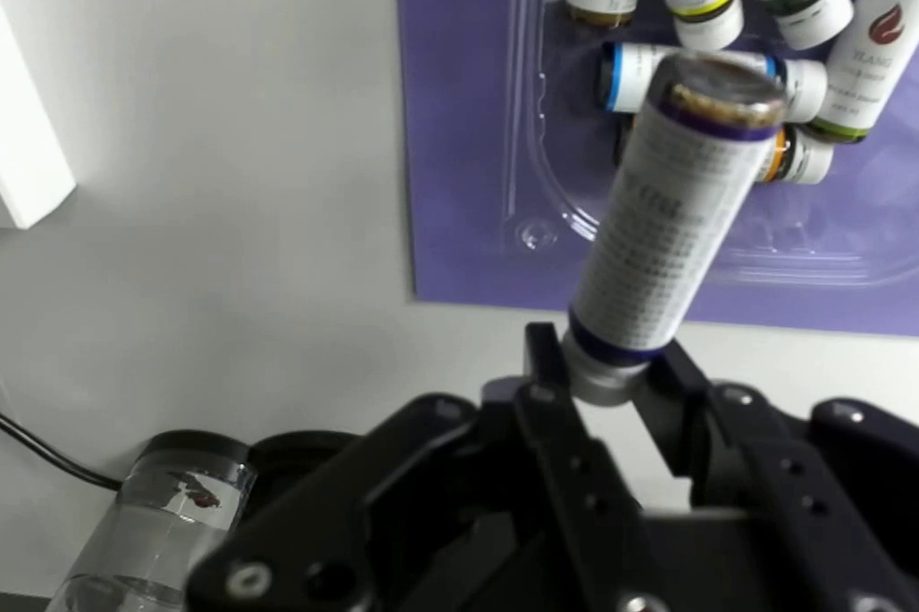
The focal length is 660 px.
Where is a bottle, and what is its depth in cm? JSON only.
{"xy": [668, 238], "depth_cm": 12.7}
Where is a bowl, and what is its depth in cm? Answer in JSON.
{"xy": [873, 225], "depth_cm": 28.3}
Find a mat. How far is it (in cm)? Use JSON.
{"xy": [462, 192], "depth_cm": 29.3}
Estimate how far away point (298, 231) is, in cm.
31.5
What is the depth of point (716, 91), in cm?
11.2
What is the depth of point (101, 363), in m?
0.386
